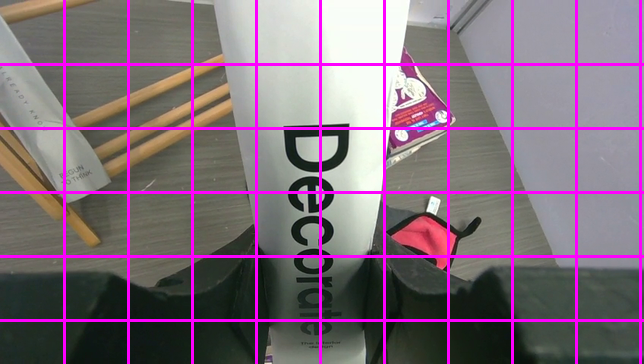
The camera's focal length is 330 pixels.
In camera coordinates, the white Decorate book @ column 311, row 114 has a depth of 70 mm.
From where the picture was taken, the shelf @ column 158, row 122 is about 417 mm away.
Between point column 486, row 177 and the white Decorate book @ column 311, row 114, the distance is 648 mm.
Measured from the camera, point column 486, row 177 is 632 mm away.
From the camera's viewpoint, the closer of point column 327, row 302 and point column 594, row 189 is point column 327, row 302.
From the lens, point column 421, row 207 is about 556 mm away.
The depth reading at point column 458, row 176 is 608 mm.
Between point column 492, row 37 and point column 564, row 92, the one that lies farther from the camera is point column 492, row 37.
